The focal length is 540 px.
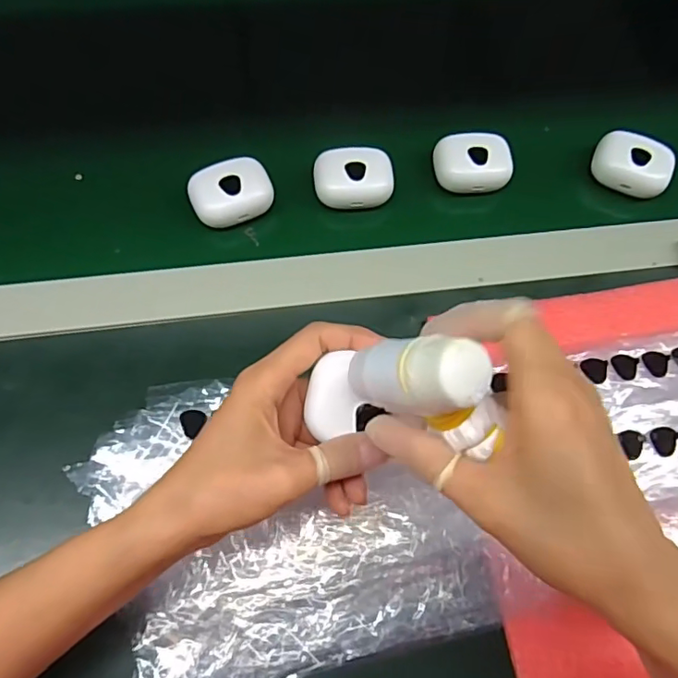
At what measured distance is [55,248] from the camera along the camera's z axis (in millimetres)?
704

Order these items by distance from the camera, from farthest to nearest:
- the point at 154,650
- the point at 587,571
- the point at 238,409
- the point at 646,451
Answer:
1. the point at 646,451
2. the point at 154,650
3. the point at 238,409
4. the point at 587,571

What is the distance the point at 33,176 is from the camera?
2.245ft

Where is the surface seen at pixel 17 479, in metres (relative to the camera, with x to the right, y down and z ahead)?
(-0.191, 0.084, 0.321)

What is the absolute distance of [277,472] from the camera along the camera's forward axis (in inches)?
8.67

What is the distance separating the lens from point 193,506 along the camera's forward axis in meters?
0.218

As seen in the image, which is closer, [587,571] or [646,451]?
[587,571]

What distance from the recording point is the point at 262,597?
0.304 m

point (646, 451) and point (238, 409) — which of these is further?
point (646, 451)

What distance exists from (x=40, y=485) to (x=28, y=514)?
0.017 meters

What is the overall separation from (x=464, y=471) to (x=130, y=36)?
0.643 meters

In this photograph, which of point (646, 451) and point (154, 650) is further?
point (646, 451)

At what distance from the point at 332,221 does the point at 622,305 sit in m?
0.223

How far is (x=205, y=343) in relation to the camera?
1.209 ft

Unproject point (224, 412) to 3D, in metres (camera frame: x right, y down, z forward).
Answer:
(-0.050, 0.032, 0.236)

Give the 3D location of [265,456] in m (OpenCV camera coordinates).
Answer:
(-0.031, 0.049, 0.225)

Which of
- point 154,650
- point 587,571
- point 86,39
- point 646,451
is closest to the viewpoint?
point 587,571

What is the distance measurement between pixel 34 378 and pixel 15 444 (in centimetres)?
4.2

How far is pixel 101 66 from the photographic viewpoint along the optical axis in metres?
0.641

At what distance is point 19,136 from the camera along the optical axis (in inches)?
26.25

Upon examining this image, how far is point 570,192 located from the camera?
46.1 cm

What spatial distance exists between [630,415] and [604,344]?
0.164ft

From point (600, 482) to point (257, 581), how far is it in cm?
20.4
